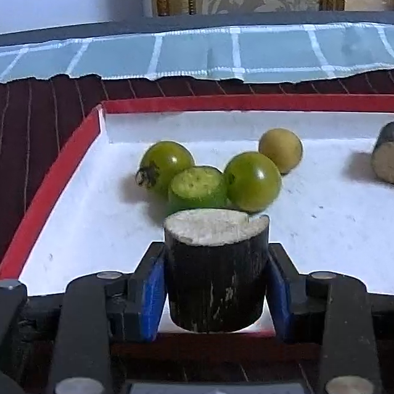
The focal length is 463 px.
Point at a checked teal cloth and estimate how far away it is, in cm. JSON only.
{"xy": [221, 51], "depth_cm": 50.6}
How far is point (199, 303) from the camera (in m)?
0.128
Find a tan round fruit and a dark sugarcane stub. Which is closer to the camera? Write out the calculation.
Tan round fruit: pixel (281, 150), depth ≈ 28.8 cm
Dark sugarcane stub: pixel (216, 270), depth ≈ 12.6 cm
Comparison: 12.6 < 28.8
Answer: dark sugarcane stub
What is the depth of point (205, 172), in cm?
25.8
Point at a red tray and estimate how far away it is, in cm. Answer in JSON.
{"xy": [48, 183], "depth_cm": 24.7}
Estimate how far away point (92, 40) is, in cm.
55.8
